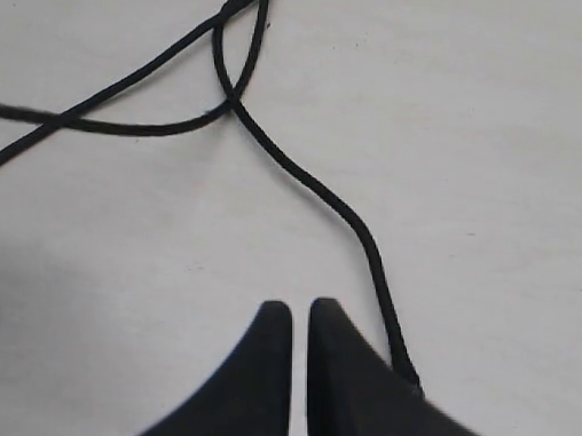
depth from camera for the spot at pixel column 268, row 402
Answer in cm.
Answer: 7.6 cm.
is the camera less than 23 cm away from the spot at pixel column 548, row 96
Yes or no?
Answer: No.
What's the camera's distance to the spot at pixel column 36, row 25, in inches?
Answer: 16.4 in.
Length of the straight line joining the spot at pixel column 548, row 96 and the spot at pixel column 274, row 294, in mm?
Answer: 225 mm.
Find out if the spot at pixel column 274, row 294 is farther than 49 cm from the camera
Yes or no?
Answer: No.
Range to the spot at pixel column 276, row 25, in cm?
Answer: 41.4 cm.
